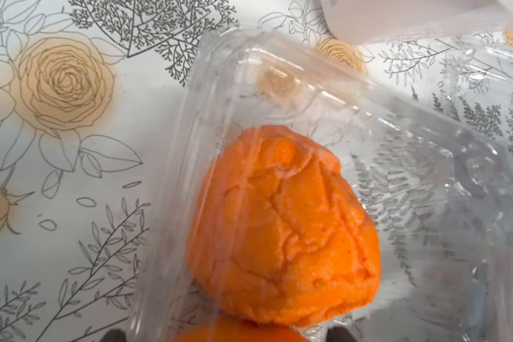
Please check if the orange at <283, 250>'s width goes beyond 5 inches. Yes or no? No.
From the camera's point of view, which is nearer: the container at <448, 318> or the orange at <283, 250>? The orange.
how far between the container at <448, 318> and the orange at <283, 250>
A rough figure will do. 6 inches.
